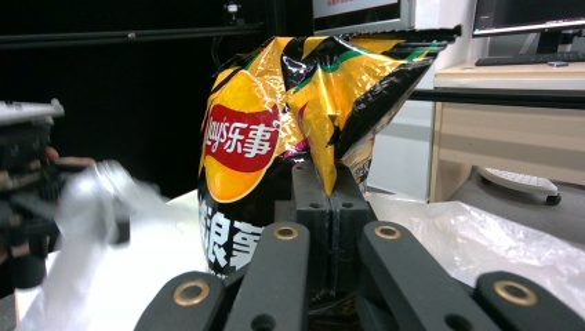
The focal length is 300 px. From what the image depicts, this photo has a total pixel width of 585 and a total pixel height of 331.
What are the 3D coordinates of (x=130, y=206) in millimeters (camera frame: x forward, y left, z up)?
(262, 142, -36)

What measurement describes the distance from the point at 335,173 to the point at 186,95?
1433 mm

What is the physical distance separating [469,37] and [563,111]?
25.27 inches

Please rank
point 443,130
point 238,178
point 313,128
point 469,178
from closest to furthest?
point 313,128, point 238,178, point 443,130, point 469,178

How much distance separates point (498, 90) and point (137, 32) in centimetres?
135.9

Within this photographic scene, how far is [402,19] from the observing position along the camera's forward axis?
1.291 meters

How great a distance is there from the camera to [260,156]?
0.430ft

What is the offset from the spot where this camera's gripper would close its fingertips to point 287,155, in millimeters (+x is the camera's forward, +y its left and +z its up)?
(11, 11, 11)

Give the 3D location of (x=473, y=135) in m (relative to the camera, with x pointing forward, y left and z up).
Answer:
(1.331, -0.812, 0.132)

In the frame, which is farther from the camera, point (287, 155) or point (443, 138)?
point (443, 138)

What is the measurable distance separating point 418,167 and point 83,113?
1.507 m

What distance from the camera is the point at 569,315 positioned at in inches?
1.95

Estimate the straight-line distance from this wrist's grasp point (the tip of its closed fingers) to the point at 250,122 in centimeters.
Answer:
4.5

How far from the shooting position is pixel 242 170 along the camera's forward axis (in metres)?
0.138

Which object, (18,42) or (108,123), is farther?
(108,123)

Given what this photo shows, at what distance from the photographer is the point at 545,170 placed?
3.912ft

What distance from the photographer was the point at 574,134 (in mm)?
1089

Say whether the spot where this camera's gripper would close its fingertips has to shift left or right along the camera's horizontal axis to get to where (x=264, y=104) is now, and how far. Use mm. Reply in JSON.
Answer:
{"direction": "left", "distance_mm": 21}

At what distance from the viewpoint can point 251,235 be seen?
0.138 m

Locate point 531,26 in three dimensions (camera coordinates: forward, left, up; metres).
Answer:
(1.360, -1.096, 0.633)

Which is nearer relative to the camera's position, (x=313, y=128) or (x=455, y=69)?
(x=313, y=128)

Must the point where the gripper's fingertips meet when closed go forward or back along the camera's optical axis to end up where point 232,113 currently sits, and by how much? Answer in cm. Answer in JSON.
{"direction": "forward", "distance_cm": 3.2}

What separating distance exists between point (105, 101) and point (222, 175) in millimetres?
1263

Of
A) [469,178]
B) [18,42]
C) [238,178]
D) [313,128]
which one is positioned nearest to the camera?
[313,128]

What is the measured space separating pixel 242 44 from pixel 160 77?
0.455 meters

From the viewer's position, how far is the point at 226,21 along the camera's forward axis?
139.9 cm

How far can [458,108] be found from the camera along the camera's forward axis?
4.384 ft
